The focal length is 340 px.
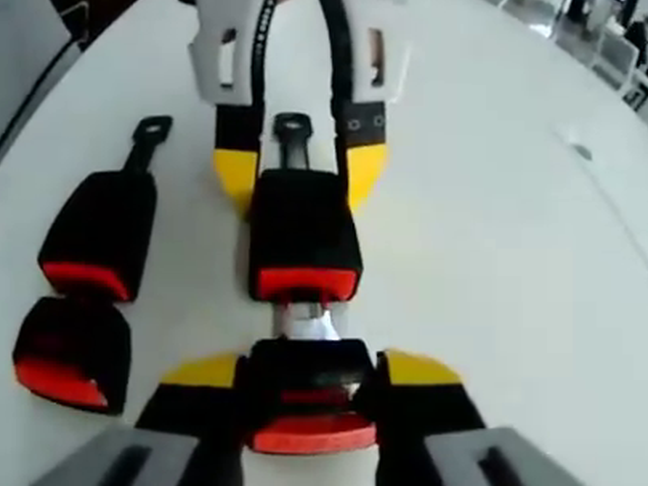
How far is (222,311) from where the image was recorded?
0.516 feet

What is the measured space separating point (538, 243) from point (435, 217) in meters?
0.090

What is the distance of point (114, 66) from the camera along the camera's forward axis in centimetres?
28.0

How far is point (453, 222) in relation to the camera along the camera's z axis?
0.717 feet

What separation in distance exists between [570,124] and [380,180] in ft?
1.246

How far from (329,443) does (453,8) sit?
951mm

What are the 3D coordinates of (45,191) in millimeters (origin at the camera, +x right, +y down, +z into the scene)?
(-190, -30, 174)

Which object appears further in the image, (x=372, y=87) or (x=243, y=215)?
(x=243, y=215)

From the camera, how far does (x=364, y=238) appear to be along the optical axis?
0.649ft

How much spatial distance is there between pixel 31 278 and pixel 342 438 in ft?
0.591

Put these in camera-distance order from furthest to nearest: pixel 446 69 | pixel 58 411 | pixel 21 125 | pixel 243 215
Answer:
pixel 446 69 → pixel 21 125 → pixel 243 215 → pixel 58 411

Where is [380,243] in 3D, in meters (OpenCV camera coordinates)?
(0.033, 0.000, 0.198)

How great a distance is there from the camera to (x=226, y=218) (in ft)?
0.622

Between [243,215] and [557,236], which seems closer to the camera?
[243,215]

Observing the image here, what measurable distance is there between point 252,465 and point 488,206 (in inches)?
8.89

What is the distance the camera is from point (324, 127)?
0.256m

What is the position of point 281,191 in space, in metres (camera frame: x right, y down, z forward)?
(-0.021, -0.026, 0.170)

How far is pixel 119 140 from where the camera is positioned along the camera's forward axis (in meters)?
0.213

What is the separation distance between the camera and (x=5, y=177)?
0.172 meters

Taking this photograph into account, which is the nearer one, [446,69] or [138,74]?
[138,74]

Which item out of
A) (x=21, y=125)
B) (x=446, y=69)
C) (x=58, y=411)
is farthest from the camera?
(x=446, y=69)

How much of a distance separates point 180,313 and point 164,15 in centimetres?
47.5

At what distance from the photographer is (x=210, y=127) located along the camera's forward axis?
23.6 cm
